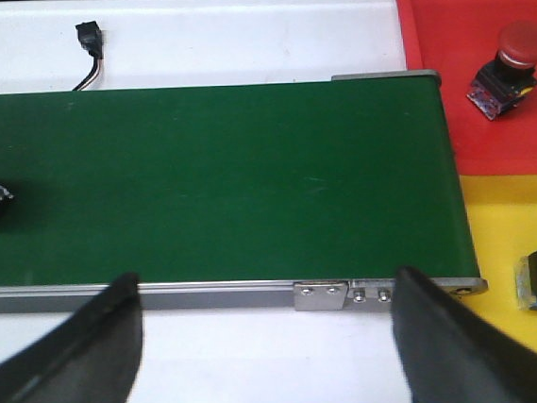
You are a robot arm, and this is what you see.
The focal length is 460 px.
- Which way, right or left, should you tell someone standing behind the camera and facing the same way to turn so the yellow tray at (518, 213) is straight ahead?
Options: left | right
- right
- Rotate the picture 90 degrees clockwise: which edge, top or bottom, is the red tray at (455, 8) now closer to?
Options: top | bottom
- bottom
